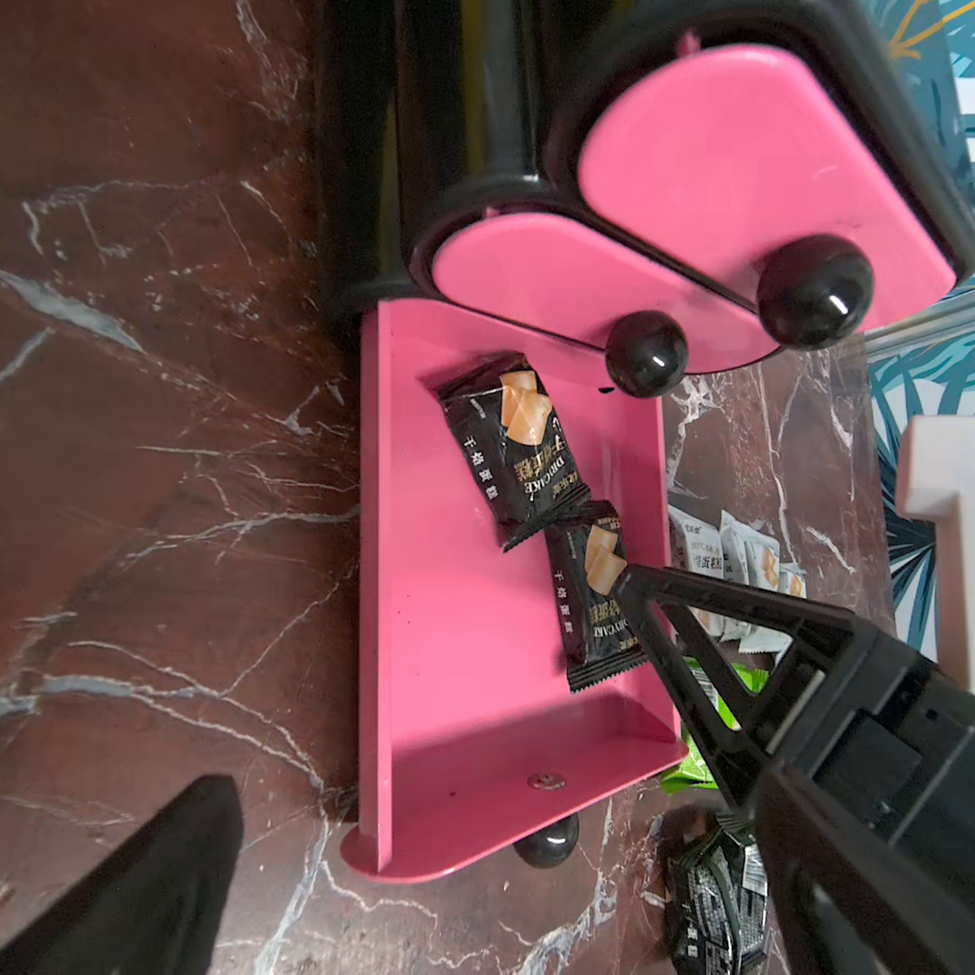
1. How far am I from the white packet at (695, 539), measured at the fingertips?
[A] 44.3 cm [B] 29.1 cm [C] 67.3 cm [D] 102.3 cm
[B] 29.1 cm
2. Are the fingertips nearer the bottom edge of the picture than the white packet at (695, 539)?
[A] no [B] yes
[B] yes
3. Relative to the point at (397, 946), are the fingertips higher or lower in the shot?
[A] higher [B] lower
[A] higher
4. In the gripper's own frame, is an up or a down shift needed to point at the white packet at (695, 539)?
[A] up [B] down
[B] down
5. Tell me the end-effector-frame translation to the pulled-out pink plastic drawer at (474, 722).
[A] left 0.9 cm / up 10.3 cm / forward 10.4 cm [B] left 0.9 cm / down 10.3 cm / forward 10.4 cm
[B] left 0.9 cm / down 10.3 cm / forward 10.4 cm
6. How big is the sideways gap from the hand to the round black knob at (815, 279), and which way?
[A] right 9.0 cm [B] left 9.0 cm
[A] right 9.0 cm
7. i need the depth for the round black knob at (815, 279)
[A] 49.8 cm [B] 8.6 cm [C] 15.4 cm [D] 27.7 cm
[C] 15.4 cm
